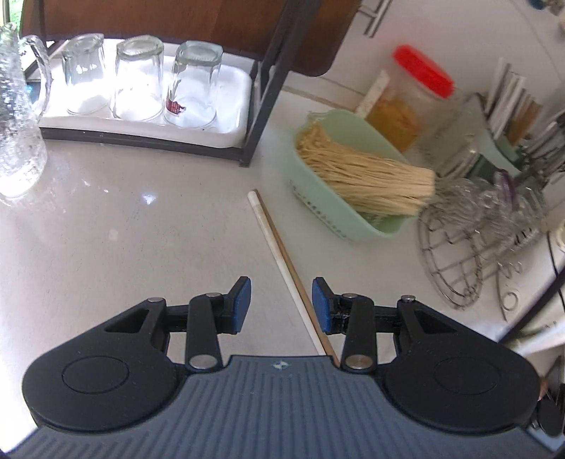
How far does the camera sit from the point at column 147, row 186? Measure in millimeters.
It's 227 millimeters away.
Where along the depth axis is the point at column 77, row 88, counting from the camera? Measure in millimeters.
I'd estimate 215 millimeters.
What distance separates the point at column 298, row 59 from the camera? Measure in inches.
It's about 9.7 inches away.
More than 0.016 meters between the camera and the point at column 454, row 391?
yes
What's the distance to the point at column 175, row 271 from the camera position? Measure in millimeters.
Approximately 203 millimeters.
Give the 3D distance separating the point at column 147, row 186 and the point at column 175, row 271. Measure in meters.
approx 0.088 meters
